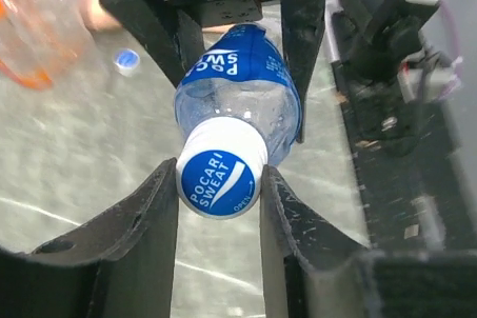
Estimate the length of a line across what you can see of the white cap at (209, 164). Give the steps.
Actual size ~ 2.7 cm
Opposite edges: (179, 157), (260, 177)
Size in the image = sqrt((260 - 179)**2 + (177 - 157)**2) = 83 px
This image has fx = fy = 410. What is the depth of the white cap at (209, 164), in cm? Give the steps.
Depth = focal length * actual size / size in the image = 410 * 2.7 / 83 = 13.3 cm
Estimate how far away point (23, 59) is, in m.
0.457
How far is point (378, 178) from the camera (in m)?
0.442
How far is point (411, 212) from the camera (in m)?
0.422
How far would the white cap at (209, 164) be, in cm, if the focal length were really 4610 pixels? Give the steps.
Depth = focal length * actual size / size in the image = 4610 * 2.7 / 83 = 150.0 cm
